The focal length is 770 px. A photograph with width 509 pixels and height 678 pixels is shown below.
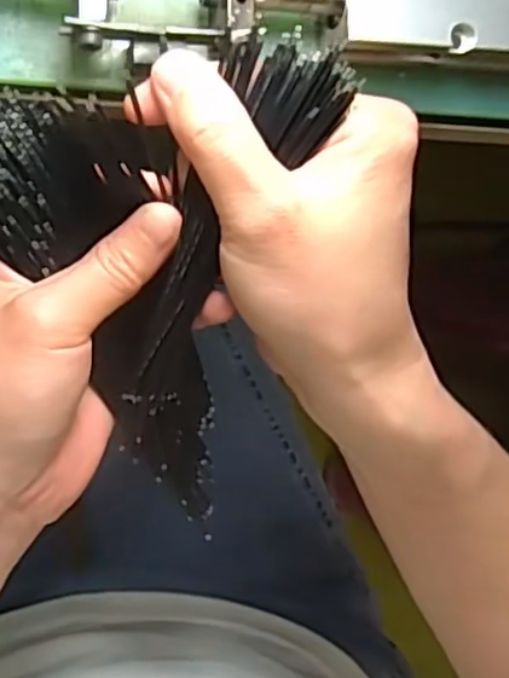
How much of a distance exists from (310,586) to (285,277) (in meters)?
0.291

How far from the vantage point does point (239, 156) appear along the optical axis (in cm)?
19.8

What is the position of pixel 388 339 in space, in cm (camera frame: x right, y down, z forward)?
(3.6, -0.1, 22.3)

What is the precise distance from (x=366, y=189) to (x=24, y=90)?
10.0 centimetres

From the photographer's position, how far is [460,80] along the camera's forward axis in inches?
10.03

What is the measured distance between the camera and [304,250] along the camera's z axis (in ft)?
0.667

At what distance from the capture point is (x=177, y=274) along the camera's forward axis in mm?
222

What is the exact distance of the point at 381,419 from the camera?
0.752ft

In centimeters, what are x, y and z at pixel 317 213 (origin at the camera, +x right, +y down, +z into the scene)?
(1.5, -3.4, 20.4)

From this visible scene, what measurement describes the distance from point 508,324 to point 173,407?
2.443 feet

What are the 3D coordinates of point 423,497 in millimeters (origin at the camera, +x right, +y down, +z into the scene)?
(51, 48, 257)

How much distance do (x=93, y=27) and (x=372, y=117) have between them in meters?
0.079

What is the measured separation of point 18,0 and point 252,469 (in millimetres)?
285

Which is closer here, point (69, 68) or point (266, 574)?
point (69, 68)

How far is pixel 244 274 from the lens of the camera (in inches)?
8.22

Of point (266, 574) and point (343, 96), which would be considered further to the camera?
point (266, 574)

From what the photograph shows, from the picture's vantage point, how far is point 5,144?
21.1 centimetres

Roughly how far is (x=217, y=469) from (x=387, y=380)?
212 millimetres

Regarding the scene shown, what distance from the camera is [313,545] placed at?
0.448 metres

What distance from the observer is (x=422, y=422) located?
0.235m
